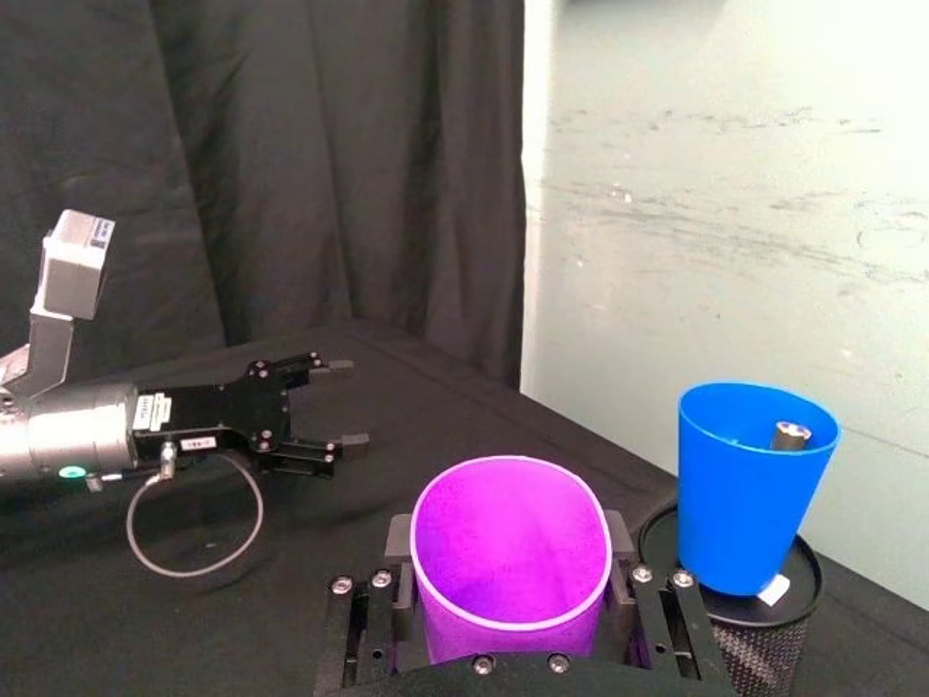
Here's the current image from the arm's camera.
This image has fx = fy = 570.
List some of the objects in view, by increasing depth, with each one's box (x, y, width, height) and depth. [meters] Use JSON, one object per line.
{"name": "blue cup", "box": [678, 383, 162, 212], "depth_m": 0.227}
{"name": "black mesh container", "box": [639, 507, 184, 190], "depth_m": 0.246}

